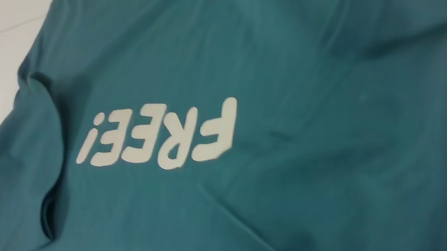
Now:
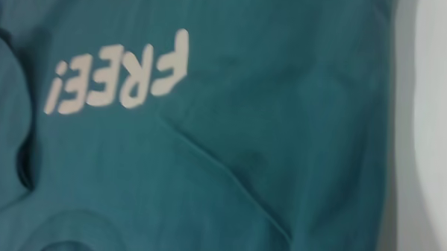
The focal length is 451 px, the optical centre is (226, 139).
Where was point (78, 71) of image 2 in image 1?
[116, 124]
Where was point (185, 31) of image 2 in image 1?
[234, 100]
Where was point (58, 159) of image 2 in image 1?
[85, 212]
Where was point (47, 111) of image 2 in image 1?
[79, 161]
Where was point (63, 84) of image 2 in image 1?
[99, 136]
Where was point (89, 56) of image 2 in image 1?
[130, 112]
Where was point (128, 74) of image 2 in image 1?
[169, 135]
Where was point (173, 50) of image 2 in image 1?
[219, 116]
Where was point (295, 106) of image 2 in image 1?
[350, 193]
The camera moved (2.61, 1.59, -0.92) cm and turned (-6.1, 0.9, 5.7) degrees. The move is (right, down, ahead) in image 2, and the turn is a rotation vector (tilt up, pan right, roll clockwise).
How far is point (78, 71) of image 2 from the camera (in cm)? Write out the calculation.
In image 1: (116, 124)
Lens distortion: small
Without the rotation = (116, 124) rotated by (6.1, -0.9, -5.7) degrees = (104, 87)
Parallax in x = 104 - 78 = 26 px
Pixels from centre = 104 - 226 = -122 px
Depth = (focal length * move right - pixels from centre * move ahead) / parallax = (451 * 2.61 - (-122) * (-0.92)) / 26 = (1177.11 - 112.24) / 26 = 1064.87 / 26 = 41.0 cm
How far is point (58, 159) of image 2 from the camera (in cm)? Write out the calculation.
In image 1: (85, 212)
Lens distortion: small
Without the rotation = (85, 212) rotated by (6.1, -0.9, -5.7) degrees = (85, 178)
Parallax in x = 85 - 58 = 27 px
Pixels from centre = 85 - 226 = -141 px
Depth = (focal length * move right - pixels from centre * move ahead) / parallax = (451 * 2.61 - (-141) * (-0.92)) / 27 = (1177.11 - 129.72) / 27 = 1047.39 / 27 = 38.8 cm
